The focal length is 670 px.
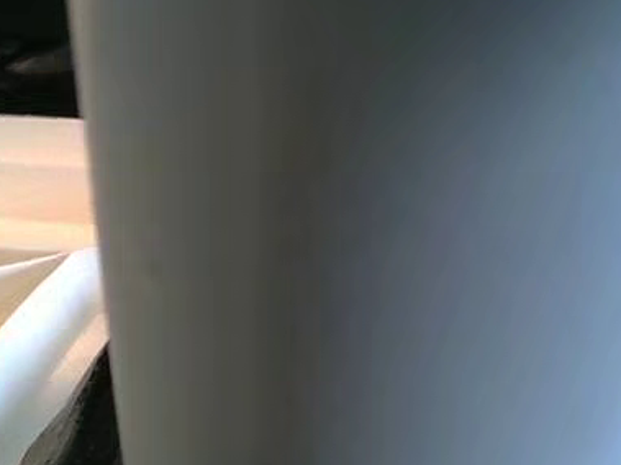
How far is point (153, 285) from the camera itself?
0.058 meters

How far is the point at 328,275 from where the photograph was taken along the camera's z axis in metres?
0.053

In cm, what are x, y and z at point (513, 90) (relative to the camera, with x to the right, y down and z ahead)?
(1.5, -1.0, 5.0)

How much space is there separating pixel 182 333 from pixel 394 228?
0.069ft

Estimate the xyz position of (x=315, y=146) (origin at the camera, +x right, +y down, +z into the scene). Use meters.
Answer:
(0.000, -0.007, 0.051)

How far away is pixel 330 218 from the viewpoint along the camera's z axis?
0.052 metres

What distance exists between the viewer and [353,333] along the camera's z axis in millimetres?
55

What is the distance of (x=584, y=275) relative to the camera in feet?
0.175

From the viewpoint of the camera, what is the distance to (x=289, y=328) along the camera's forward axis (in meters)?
0.055

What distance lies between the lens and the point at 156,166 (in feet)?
0.181

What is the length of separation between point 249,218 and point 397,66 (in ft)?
0.054

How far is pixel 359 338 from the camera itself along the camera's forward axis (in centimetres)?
5.5

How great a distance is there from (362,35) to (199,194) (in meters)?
0.018

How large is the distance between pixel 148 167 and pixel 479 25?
29 millimetres

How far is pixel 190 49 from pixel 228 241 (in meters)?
0.016

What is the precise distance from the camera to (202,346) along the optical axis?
5.7 centimetres

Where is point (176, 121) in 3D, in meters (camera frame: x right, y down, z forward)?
(-0.011, -0.009, 0.054)
